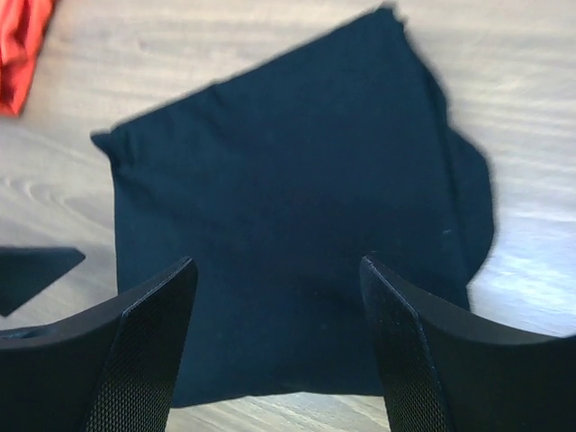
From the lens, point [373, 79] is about 24.2 cm away.
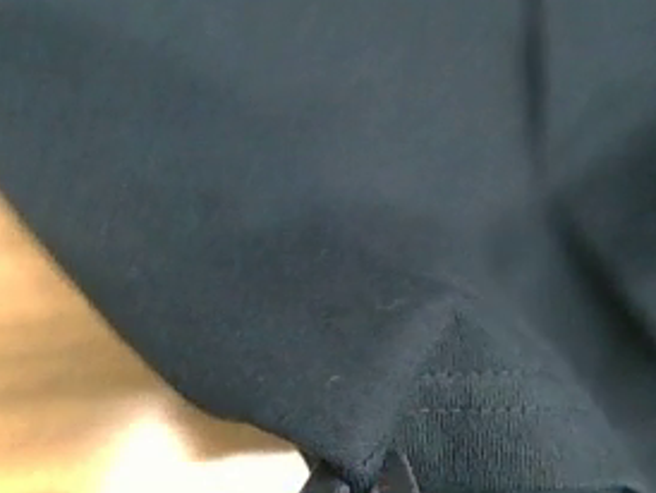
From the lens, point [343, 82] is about 21.1 cm away.
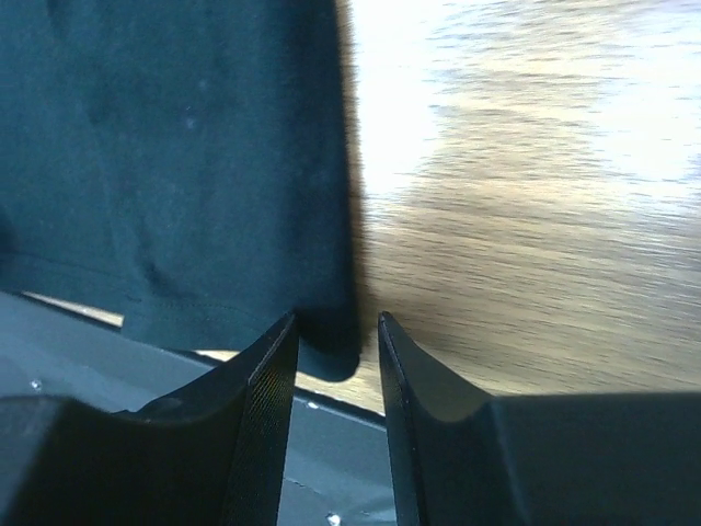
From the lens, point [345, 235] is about 13.6 cm away.
